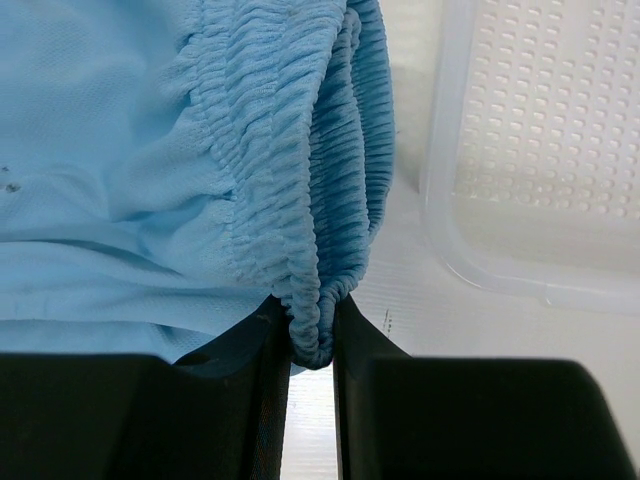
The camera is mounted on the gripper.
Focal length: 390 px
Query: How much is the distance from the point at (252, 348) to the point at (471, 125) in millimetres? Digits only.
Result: 233
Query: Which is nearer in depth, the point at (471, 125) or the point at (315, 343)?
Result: point at (315, 343)
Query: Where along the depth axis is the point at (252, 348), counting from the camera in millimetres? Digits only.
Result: 82
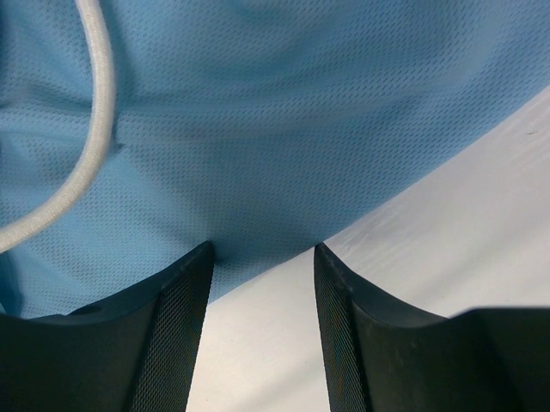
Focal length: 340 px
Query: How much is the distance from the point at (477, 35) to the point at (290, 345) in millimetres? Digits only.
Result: 168
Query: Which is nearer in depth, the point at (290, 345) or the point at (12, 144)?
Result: point at (12, 144)
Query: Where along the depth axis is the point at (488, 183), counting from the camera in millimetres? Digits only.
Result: 144
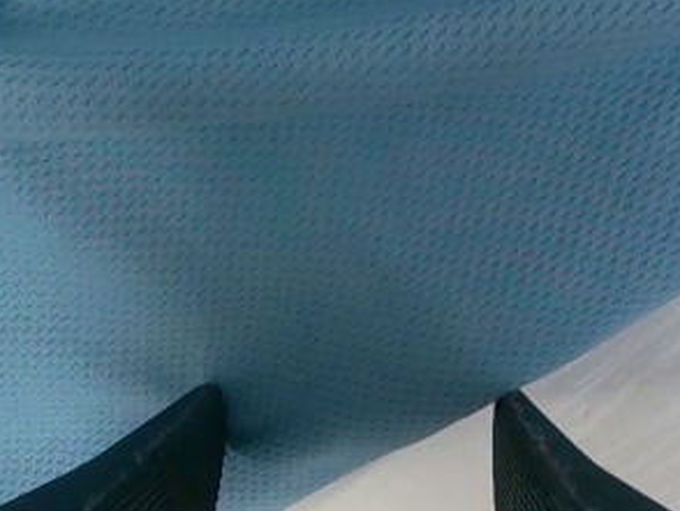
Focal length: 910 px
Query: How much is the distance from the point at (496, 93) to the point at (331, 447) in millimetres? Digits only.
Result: 65
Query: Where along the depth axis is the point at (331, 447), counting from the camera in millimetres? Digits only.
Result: 150
